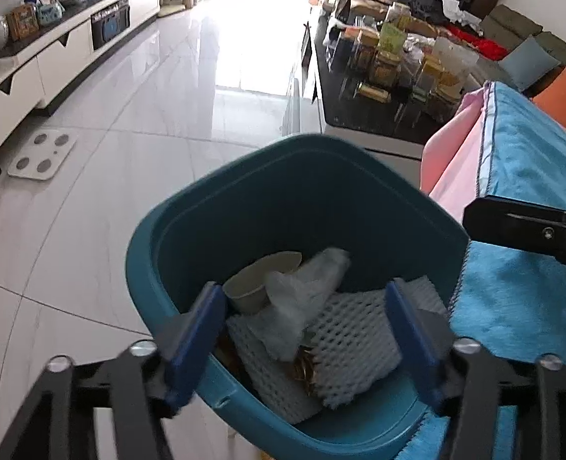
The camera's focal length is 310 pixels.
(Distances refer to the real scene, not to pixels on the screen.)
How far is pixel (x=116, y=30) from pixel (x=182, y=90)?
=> ~74 centimetres.
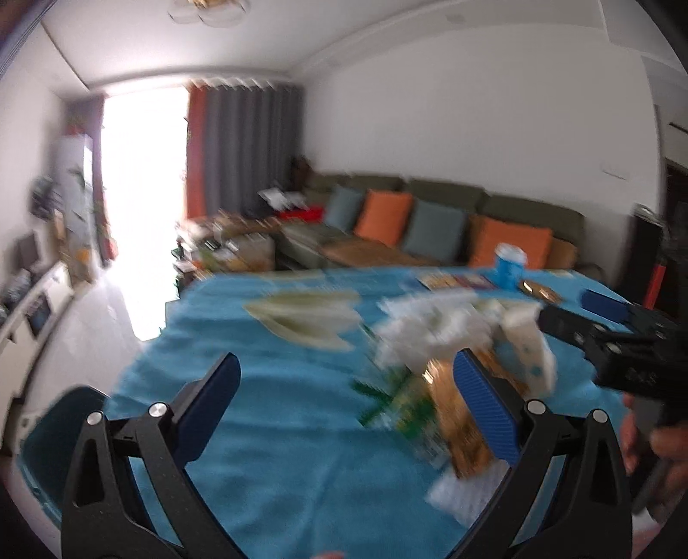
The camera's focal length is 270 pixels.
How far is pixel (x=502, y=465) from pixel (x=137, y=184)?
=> ~415 centimetres.
